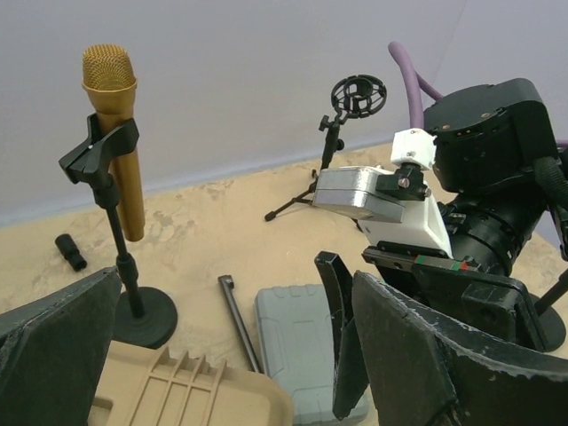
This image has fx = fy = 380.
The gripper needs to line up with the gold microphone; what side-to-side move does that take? 5 inches to the left
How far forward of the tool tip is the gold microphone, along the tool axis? 9 inches
